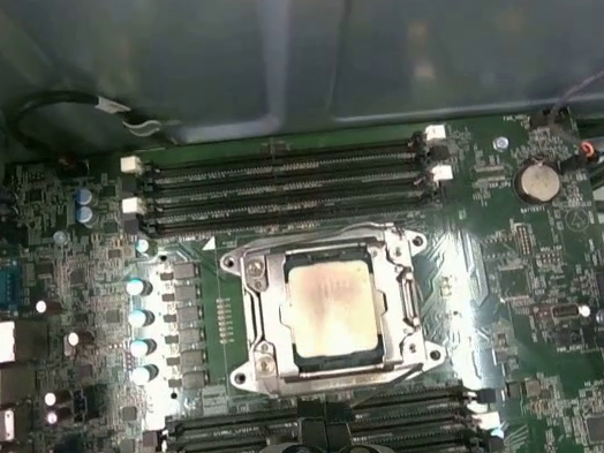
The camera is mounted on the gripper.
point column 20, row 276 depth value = 22.2 centimetres.
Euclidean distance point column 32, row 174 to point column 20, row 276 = 5.3 centimetres.
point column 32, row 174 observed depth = 23.4 centimetres.
